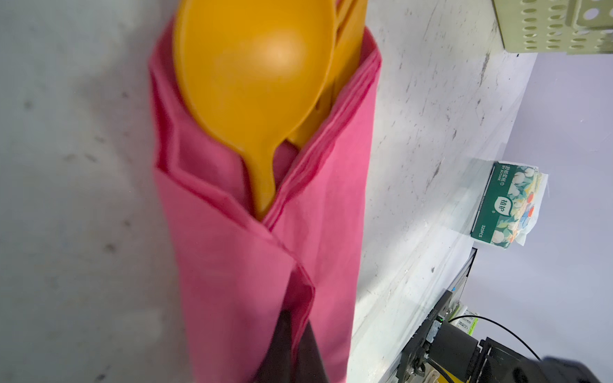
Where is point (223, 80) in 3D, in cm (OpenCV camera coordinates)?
(-1.9, -2.3, 5.2)

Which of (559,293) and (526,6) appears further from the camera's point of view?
(559,293)

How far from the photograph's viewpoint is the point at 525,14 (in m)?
0.20

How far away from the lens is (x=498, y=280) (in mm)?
605

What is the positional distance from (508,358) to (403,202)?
12.65 inches

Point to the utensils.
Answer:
[347, 59]

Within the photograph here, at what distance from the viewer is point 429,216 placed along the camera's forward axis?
0.777ft

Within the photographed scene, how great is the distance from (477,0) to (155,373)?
10.49 inches

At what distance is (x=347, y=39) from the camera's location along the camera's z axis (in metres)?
0.07

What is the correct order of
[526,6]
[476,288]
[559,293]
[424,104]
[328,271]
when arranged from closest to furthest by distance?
1. [328,271]
2. [424,104]
3. [526,6]
4. [559,293]
5. [476,288]

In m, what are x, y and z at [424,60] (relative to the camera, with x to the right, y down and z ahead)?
(0.067, -0.070, 0.137)

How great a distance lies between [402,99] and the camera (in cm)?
13.0

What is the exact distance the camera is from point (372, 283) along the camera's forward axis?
0.18 metres

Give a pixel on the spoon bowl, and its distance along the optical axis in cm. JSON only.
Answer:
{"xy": [255, 59], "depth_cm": 5.4}

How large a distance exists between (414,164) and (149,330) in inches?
6.66

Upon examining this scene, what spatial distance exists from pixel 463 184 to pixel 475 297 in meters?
0.51

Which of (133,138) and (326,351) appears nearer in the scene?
(133,138)

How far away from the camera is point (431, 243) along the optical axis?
0.27 meters

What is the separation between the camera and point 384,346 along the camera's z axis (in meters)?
0.25
